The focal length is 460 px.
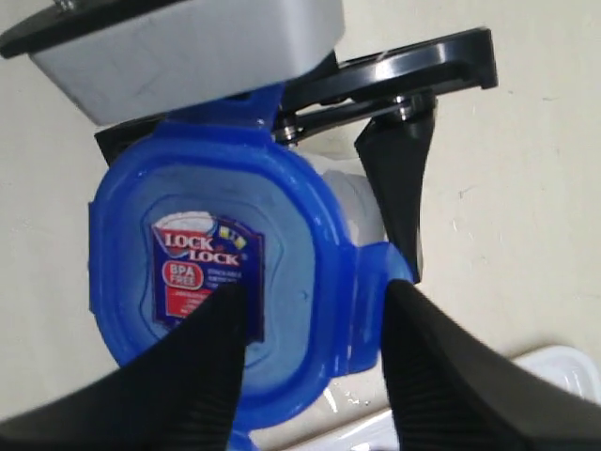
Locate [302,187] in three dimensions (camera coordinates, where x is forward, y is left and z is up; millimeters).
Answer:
(106, -1, 4)

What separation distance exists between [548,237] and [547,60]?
0.117 meters

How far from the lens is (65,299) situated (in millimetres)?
277

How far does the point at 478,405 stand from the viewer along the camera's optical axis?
0.205ft

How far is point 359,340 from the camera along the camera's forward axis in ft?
0.374

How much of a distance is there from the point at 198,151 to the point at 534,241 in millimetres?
274

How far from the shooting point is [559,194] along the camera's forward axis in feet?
1.027

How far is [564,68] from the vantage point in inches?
12.23

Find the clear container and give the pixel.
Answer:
(362, 211)

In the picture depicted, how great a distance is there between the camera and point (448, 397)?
7.1 cm

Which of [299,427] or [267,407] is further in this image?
[299,427]

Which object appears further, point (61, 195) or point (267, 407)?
point (61, 195)

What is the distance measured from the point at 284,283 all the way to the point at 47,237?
217 mm

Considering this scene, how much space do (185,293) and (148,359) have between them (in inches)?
1.63

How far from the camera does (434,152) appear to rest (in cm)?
30.1

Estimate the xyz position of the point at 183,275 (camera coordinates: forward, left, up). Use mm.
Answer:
(118, 29, -18)

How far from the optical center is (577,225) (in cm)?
31.5

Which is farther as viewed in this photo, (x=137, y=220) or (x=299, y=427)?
(x=299, y=427)
